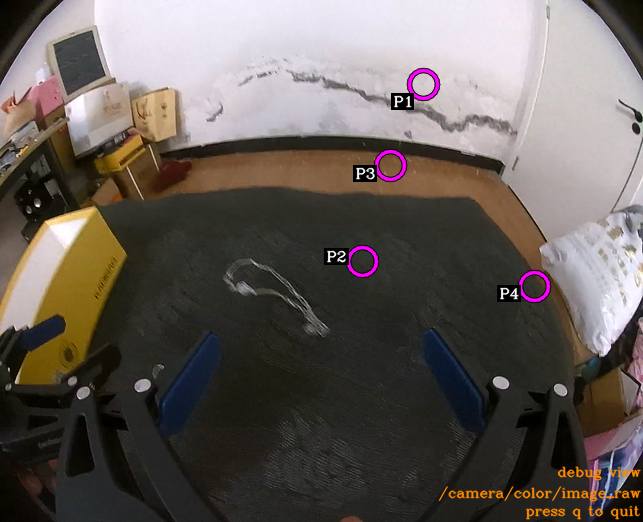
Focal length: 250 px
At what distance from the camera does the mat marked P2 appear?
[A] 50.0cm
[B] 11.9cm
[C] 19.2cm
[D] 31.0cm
D
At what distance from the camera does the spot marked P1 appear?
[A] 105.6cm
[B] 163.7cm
A
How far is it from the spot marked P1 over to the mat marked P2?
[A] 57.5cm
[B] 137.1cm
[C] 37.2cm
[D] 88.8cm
B
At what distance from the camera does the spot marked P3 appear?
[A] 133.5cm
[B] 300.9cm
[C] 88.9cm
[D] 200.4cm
A
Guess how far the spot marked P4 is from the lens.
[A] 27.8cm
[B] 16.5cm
A
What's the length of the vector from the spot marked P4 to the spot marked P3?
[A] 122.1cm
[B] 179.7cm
A
